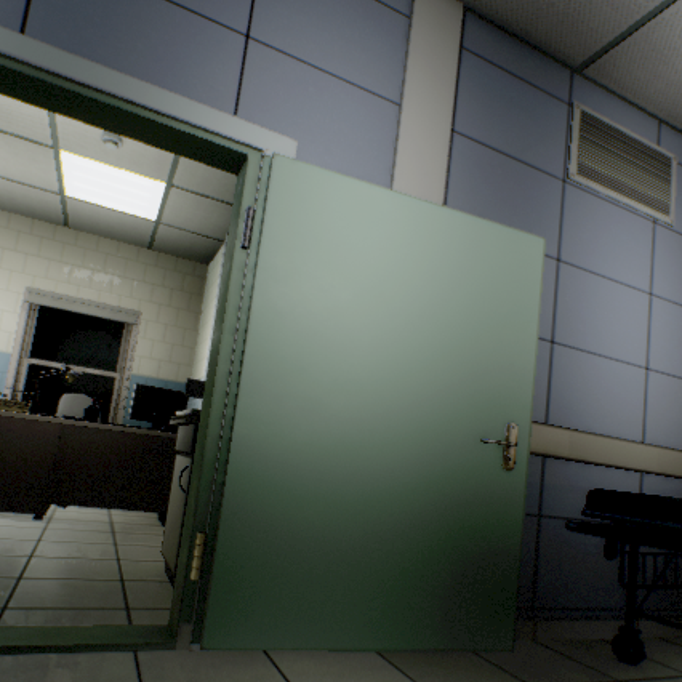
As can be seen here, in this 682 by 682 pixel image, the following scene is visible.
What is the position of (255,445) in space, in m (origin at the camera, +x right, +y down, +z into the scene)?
(-0.34, 0.43, 2.01)

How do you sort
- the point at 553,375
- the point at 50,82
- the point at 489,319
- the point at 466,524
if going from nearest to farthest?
1. the point at 50,82
2. the point at 466,524
3. the point at 489,319
4. the point at 553,375

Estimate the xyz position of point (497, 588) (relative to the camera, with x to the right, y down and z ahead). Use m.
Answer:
(0.72, 1.15, 2.28)

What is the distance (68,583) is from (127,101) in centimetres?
229

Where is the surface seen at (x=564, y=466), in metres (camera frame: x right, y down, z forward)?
(1.26, 0.72, 2.87)

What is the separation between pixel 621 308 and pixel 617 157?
952 mm

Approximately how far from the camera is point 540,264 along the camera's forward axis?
269 cm

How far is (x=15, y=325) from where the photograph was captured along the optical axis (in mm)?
6116

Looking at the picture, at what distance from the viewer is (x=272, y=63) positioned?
8.08ft

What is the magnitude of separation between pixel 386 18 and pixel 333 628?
114 inches

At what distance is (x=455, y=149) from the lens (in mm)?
2868

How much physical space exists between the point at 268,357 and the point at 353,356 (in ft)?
1.23

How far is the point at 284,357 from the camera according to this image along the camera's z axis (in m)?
2.12

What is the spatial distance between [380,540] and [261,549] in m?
0.52

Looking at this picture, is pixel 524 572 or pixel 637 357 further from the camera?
pixel 637 357

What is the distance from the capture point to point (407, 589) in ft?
6.97

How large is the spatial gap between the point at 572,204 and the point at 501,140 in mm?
595

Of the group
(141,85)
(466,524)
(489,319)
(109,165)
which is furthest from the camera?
(109,165)

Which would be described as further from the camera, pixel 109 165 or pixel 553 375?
pixel 109 165

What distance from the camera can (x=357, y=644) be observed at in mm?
2001

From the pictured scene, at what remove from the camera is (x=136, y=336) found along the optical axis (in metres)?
6.69

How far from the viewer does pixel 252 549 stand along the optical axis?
6.31 ft

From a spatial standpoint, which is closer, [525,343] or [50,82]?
[50,82]
